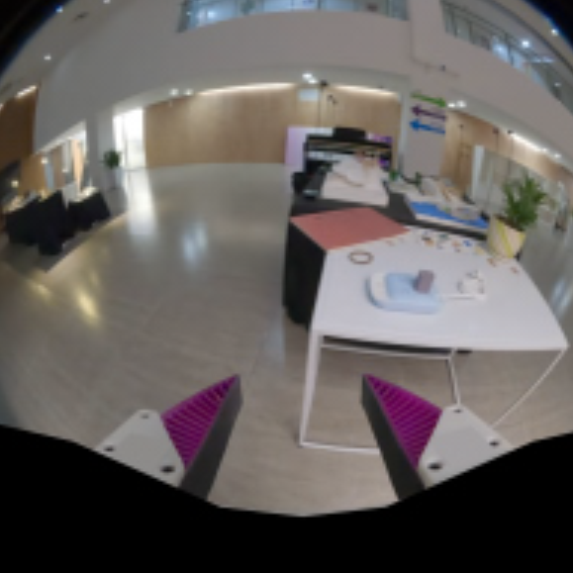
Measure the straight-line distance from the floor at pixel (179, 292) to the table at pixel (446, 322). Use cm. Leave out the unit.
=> 187
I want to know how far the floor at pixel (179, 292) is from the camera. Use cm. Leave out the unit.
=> 194
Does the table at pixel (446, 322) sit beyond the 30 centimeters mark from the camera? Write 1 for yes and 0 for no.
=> 1
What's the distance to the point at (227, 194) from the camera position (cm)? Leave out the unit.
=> 390
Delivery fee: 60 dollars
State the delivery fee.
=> The delivery fee is 60 dollars.
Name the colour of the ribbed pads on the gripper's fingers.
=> The ribbed pads are purple.
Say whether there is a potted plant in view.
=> Yes, there is a potted plant in view.
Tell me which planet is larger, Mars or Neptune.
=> Neptune is larger than Mars.
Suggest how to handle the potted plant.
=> Hold the pot, not the leaves.
